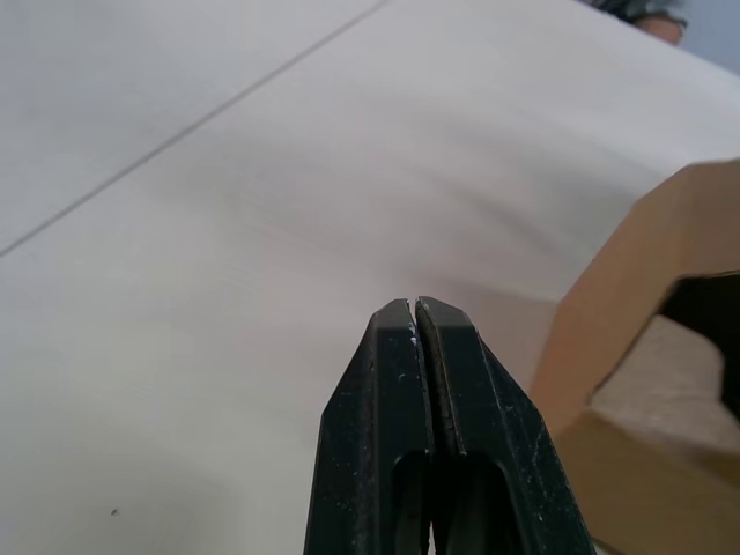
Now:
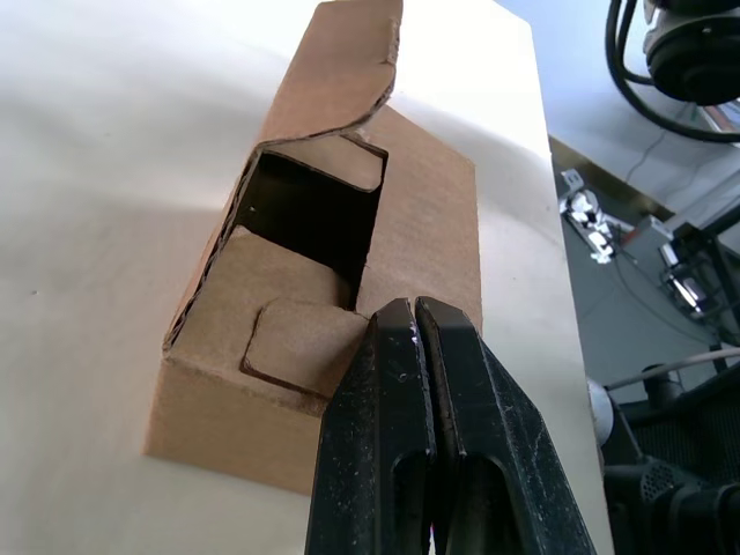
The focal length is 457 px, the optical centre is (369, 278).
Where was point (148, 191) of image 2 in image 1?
[488, 281]
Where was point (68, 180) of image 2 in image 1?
[437, 273]
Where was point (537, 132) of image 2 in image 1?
out of view
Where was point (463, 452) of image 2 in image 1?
on the gripper
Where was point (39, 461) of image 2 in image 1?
hidden
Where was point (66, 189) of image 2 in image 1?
[437, 279]
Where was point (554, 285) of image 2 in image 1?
out of view
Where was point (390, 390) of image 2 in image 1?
on the gripper
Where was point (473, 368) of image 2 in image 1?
on the gripper
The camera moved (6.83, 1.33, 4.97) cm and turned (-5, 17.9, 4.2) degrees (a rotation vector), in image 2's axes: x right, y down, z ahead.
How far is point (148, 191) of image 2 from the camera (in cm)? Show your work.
Same point in image 1: (488, 281)
Lens distortion: small
Corrected for the turn = (488, 281) rotated by (5, -17.9, -4.2) degrees = (341, 238)
Parallax in x = 341 - 148 = 193 px
Pixels from centre = 341 - 369 = -28 px
Depth = (focal length * move right - pixels from centre * move ahead) / parallax = (457 * 6.83 - (-28) * 4.97) / 193 = (3121.31 - (-139.16)) / 193 = 3260.47 / 193 = 16.9 cm
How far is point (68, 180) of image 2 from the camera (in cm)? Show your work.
Same point in image 1: (437, 273)
Lens distortion: small
Corrected for the turn = (437, 273) rotated by (5, -17.9, -4.2) degrees = (291, 233)
Parallax in x = 291 - 68 = 223 px
Pixels from centre = 291 - 369 = -78 px
Depth = (focal length * move right - pixels from centre * move ahead) / parallax = (457 * 6.83 - (-78) * 4.97) / 223 = (3121.31 - (-387.66)) / 223 = 3508.97 / 223 = 15.7 cm
